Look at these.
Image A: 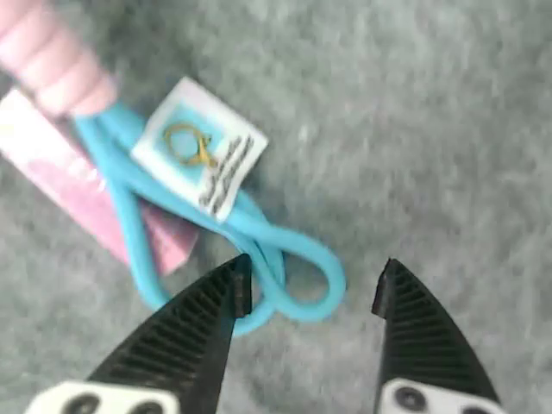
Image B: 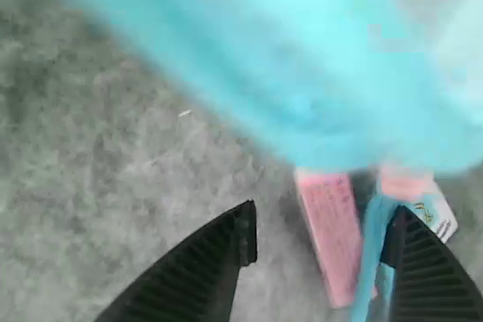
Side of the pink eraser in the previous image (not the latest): left.
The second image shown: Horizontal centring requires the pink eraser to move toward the left.
